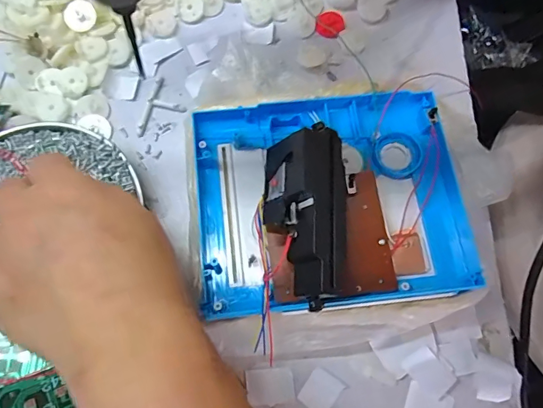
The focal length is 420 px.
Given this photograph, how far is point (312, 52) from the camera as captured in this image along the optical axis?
339 mm

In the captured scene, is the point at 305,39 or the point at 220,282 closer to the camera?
the point at 220,282

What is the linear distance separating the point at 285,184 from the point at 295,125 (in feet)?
0.208

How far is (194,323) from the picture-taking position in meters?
0.174

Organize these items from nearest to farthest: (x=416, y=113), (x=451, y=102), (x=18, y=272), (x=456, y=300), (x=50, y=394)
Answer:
1. (x=18, y=272)
2. (x=50, y=394)
3. (x=456, y=300)
4. (x=416, y=113)
5. (x=451, y=102)

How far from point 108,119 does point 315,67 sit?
0.164m

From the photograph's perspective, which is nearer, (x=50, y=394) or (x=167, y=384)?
(x=167, y=384)

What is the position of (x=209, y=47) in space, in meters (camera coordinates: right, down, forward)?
(-0.050, -0.126, 0.338)

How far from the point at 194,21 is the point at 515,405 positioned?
35.9 centimetres

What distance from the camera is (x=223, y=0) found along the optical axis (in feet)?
1.152

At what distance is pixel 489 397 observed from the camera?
265 millimetres

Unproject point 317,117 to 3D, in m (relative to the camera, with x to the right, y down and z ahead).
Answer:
(0.031, -0.058, 0.286)

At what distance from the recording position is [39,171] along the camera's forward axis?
20.6 cm

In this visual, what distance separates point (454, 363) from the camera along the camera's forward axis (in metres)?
0.273

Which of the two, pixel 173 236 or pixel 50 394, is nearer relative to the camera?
pixel 50 394

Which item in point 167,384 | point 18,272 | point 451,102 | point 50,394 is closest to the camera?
point 167,384

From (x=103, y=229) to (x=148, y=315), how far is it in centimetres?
4.4

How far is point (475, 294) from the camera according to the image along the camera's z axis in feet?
0.814

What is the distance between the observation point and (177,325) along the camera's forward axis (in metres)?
0.171

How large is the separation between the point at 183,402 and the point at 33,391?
0.358 feet

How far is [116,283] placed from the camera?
175 millimetres

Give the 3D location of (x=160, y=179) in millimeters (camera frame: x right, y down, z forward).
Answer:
(-81, -18, 305)

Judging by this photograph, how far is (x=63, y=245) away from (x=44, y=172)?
44 mm
